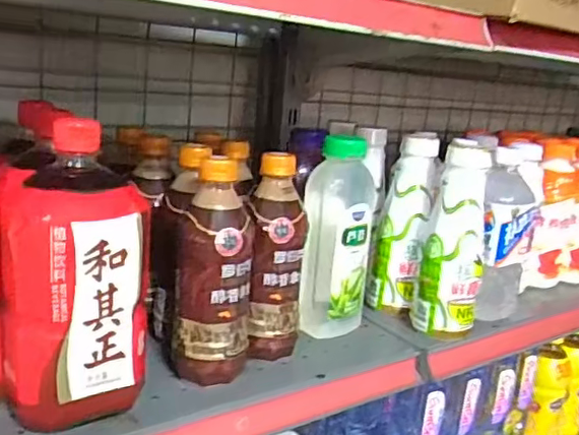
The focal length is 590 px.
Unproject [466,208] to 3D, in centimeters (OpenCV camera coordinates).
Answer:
(17.7, -0.9, 59.2)

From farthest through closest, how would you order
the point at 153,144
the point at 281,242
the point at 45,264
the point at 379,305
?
the point at 379,305, the point at 153,144, the point at 281,242, the point at 45,264

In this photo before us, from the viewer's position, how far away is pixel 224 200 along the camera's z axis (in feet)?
1.536

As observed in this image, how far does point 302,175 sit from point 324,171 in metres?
0.038

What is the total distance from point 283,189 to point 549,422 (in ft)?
2.001

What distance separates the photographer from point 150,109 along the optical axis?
2.192ft

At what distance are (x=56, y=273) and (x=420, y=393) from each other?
1.521ft

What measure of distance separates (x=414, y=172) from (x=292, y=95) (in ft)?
0.616

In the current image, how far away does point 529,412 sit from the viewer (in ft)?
2.756

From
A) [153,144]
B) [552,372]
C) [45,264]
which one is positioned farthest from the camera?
[552,372]

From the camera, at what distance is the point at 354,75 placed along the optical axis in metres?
0.794

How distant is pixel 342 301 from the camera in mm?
592

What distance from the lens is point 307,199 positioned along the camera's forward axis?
583 mm

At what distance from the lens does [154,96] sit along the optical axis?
666 mm

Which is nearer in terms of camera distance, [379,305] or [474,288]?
[474,288]

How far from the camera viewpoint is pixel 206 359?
0.479m

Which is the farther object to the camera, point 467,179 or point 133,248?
point 467,179

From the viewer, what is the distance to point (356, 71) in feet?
2.584

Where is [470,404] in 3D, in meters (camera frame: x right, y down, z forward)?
(0.222, 0.228, 0.725)

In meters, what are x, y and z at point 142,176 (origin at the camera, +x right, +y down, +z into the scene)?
(-0.139, -0.039, 0.563)

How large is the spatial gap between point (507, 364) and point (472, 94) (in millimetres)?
423

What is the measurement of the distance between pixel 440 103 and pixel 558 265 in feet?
0.975
